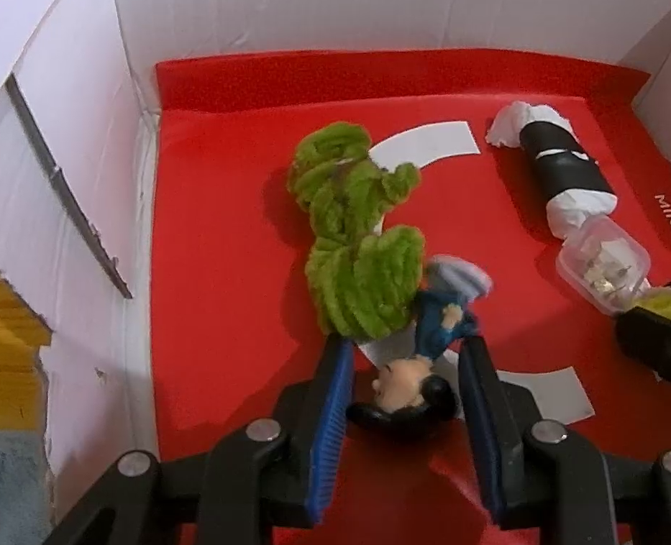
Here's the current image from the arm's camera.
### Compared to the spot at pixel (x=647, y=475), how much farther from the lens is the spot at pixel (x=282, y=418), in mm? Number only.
29

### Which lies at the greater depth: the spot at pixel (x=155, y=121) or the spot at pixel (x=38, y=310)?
spot at pixel (x=155, y=121)

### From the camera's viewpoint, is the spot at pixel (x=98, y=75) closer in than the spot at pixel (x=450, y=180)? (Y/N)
Y

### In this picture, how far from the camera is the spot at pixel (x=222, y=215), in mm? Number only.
154

